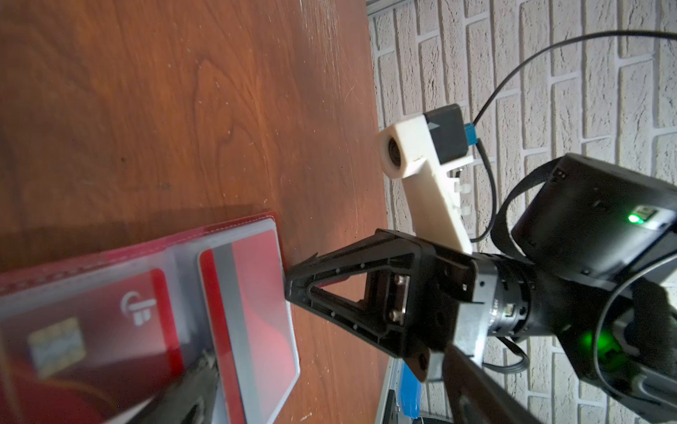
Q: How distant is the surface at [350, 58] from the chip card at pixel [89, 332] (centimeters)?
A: ~42.1 cm
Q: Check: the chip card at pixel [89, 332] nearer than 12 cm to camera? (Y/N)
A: Y
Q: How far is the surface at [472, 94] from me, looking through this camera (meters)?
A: ~0.540 m
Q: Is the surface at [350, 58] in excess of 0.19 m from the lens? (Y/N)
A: Y
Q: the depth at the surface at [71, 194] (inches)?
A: ~2.8 in
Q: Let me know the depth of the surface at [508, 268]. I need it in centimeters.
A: ~16.8 cm
